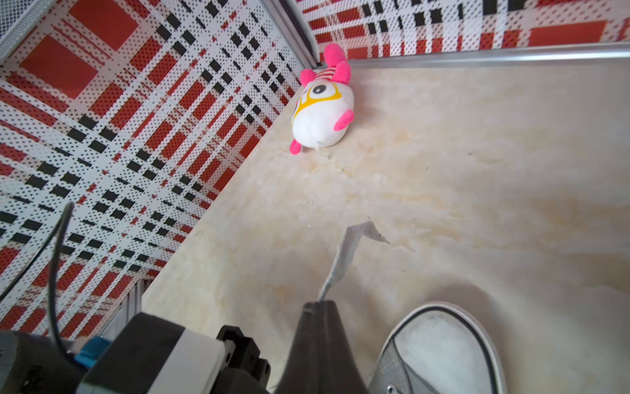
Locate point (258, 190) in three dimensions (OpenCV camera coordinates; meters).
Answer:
(-0.126, -0.007, 0.477)

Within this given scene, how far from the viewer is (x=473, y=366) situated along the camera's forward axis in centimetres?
15.2

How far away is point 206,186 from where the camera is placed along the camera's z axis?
0.611 metres

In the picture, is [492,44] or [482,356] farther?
[492,44]

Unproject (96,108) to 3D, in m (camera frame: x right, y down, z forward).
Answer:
(-0.436, -0.156, 0.436)

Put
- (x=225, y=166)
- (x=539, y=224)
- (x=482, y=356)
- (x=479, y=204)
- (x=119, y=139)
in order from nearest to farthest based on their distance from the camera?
(x=482, y=356) < (x=539, y=224) < (x=479, y=204) < (x=119, y=139) < (x=225, y=166)

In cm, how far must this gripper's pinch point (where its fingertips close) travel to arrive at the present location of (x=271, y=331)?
24.2

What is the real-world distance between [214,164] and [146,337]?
22.05 inches

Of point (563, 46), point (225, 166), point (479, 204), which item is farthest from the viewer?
point (225, 166)

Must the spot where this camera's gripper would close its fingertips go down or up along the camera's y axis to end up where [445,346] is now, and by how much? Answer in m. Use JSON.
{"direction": "down", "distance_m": 0.055}

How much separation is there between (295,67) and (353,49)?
186 mm

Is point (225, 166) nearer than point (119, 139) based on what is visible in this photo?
No

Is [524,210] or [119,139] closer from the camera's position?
[524,210]

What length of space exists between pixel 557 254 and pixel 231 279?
16.38 inches

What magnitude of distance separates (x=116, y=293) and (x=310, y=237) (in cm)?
58.9

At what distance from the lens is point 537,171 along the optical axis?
0.709ft

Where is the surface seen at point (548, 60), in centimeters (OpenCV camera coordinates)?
(27.8, -14.9, 26.3)

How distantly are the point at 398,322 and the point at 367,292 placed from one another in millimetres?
41

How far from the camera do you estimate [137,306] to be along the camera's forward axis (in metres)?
0.527

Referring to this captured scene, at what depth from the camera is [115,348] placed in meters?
0.094

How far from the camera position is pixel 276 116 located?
0.661m

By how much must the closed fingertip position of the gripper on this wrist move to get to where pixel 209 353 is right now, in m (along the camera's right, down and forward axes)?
(-0.052, 0.020, 0.009)

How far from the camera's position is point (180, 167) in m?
0.560

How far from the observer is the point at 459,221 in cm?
23.3

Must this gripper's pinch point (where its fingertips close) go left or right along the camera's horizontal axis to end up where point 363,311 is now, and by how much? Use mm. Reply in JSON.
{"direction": "right", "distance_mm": 51}

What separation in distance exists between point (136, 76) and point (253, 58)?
25.9 cm

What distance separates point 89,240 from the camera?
0.499 m
